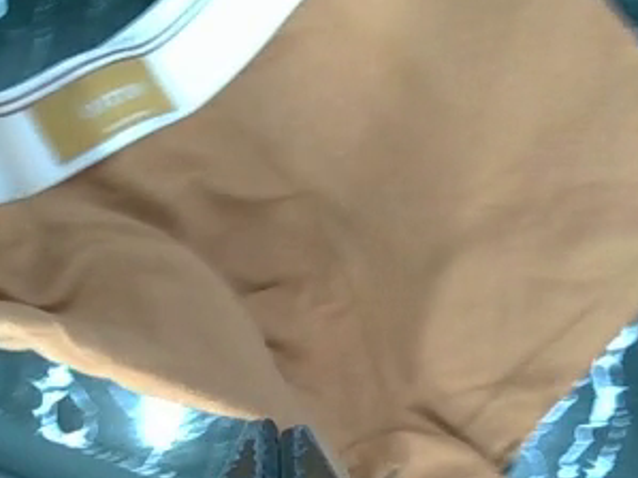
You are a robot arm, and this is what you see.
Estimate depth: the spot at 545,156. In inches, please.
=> about 12.1 in
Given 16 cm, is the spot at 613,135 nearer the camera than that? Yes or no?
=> no
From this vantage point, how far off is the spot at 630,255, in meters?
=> about 0.307 m
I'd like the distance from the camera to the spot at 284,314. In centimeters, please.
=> about 32.9 cm
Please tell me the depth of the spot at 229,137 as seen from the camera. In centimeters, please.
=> about 32.7 cm
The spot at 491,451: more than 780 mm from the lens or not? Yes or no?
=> no
